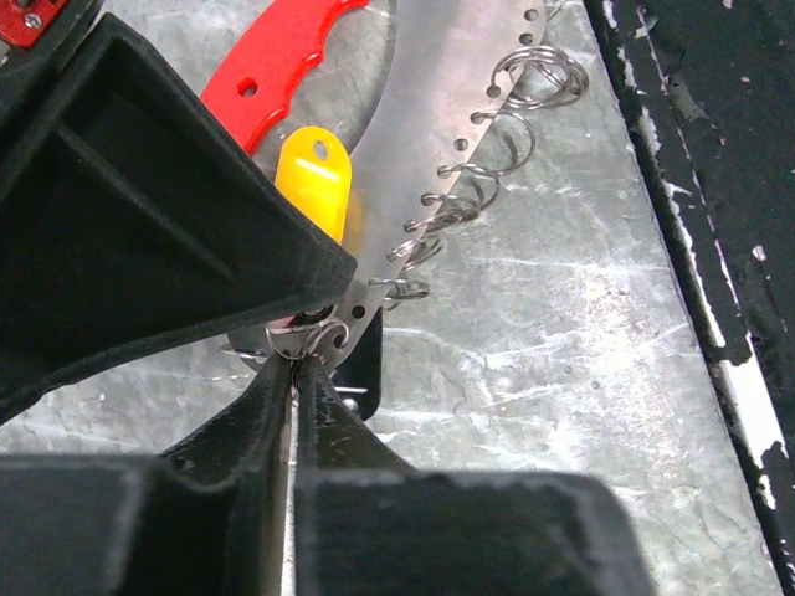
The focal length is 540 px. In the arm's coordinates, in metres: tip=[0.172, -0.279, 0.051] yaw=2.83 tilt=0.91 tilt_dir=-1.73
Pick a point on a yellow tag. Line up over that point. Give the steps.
Yellow tag: at (312, 180)
Spot straight below the gripper: (326, 351)
Error right in the image ~ 0.005 m (as if seen from straight overhead; perspective puts the point's pixel left of the landing spot)
Error up in the image ~ 0.050 m
Image right, in the arm's axes = (cos(yaw), sin(yaw)) = (cos(2.83), sin(2.83)) = (-0.952, 0.307)
Image up, in the arm's axes = (-sin(yaw), cos(yaw)) = (-0.307, -0.952)
Move = error right * image right + error up * image up = 0.005 * (-0.952, 0.307) + 0.050 * (-0.307, -0.952) = (-0.020, -0.046) m
Target = tip + move = (0.172, -0.279) + (-0.020, -0.046) = (0.152, -0.325) m
Distance to move = sqrt((-0.020)**2 + (-0.046)**2) = 0.050 m
Already lined up (within 0.02 m)? 0.050 >= 0.02, so no
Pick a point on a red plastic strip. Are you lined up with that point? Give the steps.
Red plastic strip: at (276, 52)
Spot straight below the gripper: (326, 351)
Error right in the image ~ -0.013 m
Error up in the image ~ 0.100 m
Image right, in the arm's axes = (cos(yaw), sin(yaw)) = (cos(2.83), sin(2.83)) = (-0.952, 0.307)
Image up, in the arm's axes = (-sin(yaw), cos(yaw)) = (-0.307, -0.952)
Move = error right * image right + error up * image up = -0.013 * (-0.952, 0.307) + 0.100 * (-0.307, -0.952) = (-0.018, -0.099) m
Target = tip + move = (0.172, -0.279) + (-0.018, -0.099) = (0.154, -0.378) m
Distance to move = sqrt((-0.018)**2 + (-0.099)**2) = 0.101 m
Lined up (within 0.02 m)? 0.101 >= 0.02, so no
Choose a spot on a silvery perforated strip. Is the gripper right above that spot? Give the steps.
Silvery perforated strip: at (455, 34)
Spot straight below the gripper: (326, 351)
Error right in the image ~ 0.045 m
Error up in the image ~ 0.106 m
Image right, in the arm's axes = (cos(yaw), sin(yaw)) = (cos(2.83), sin(2.83)) = (-0.952, 0.307)
Image up, in the arm's axes = (-sin(yaw), cos(yaw)) = (-0.307, -0.952)
Move = error right * image right + error up * image up = 0.045 * (-0.952, 0.307) + 0.106 * (-0.307, -0.952) = (-0.075, -0.087) m
Target = tip + move = (0.172, -0.279) + (-0.075, -0.087) = (0.097, -0.366) m
Distance to move = sqrt((-0.075)**2 + (-0.087)**2) = 0.115 m
Lined up (within 0.02 m)? 0.115 >= 0.02, so no
